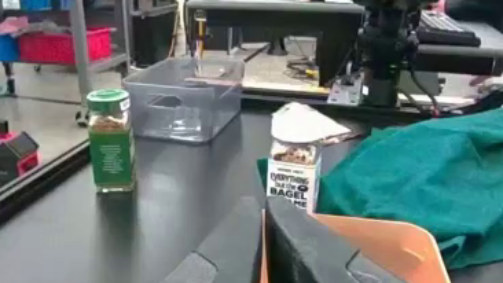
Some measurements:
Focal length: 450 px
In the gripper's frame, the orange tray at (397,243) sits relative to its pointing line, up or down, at 12 cm down.
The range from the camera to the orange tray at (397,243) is 31 cm.
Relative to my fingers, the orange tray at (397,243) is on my right.
